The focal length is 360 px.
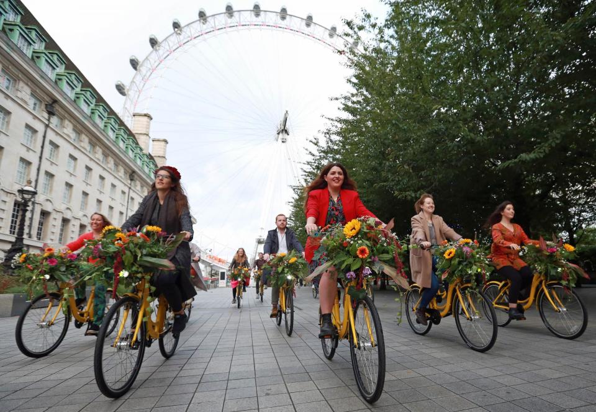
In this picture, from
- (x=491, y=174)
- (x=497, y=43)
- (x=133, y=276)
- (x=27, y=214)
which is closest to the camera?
(x=133, y=276)

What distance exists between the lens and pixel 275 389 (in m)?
3.13

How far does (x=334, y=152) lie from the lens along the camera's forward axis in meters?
19.2

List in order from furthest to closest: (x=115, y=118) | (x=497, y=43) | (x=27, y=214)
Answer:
(x=115, y=118) > (x=27, y=214) > (x=497, y=43)

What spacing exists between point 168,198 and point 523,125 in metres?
8.79

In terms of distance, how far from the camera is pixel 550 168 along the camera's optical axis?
9625 mm

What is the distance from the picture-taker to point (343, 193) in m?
4.26

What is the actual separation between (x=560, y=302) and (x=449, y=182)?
724cm

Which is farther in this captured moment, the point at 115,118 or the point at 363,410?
the point at 115,118

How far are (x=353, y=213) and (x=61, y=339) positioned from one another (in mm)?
4355

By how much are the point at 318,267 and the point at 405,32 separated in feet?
32.5

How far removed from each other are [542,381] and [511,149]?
7.71 meters

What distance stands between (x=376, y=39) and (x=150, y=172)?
4819 centimetres

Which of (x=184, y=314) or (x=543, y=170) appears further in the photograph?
(x=543, y=170)

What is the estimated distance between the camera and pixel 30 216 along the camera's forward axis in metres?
26.2

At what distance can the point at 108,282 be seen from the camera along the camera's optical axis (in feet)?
11.4

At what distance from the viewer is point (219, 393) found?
121 inches

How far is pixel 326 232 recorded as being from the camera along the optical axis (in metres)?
3.40

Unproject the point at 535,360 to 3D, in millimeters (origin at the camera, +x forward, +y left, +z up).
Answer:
(3955, -2644, -1725)

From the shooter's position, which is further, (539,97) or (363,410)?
(539,97)

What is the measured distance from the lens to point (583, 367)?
3631mm

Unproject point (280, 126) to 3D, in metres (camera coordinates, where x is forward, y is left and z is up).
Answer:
(31.61, 1.52, 7.04)

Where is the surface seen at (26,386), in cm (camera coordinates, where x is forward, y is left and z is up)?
(333, 254, -169)
